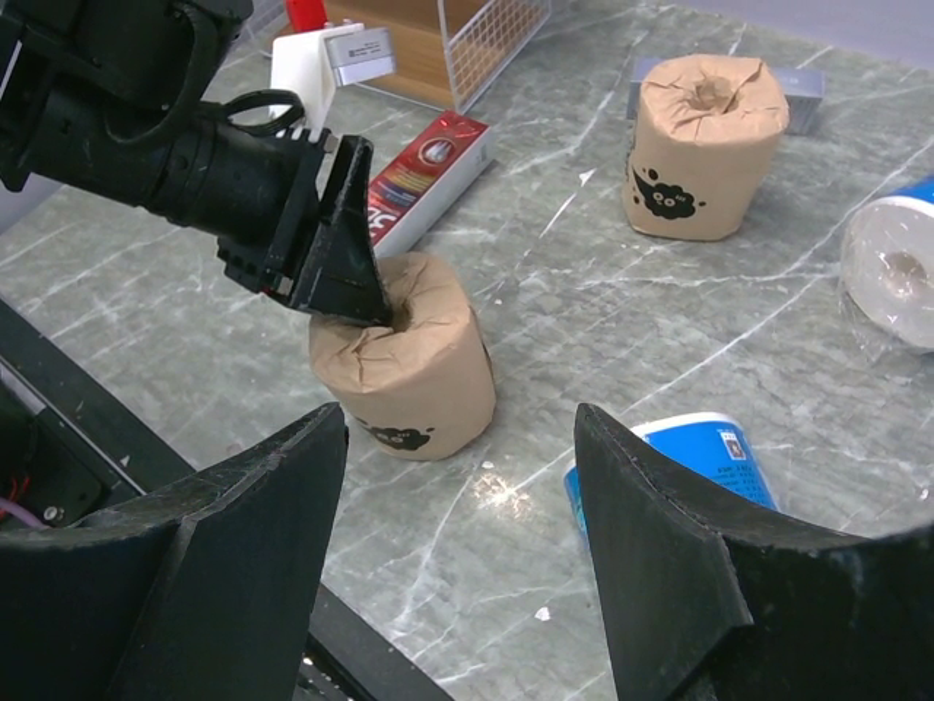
Prompt: In which direction and by how much should the end effector translate sideways to align with the tan roll near <711, 123>? [centimetres] Count left as positive.
Response: -17.0

Prompt: Tool tip moves 60 cm along its heading. Still short of the tan roll near <711, 123> afterwards?
Response: no

